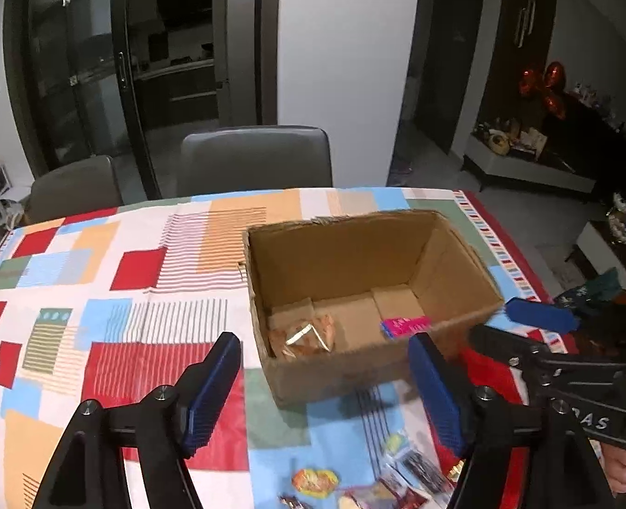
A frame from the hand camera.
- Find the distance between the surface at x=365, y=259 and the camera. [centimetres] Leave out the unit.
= 35.6
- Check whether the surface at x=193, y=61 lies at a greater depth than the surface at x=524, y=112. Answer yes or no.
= Yes.
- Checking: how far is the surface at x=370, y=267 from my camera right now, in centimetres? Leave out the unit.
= 36.8
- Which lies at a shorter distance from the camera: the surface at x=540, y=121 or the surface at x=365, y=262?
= surface at x=365, y=262
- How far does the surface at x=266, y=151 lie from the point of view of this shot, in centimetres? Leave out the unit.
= 62.8
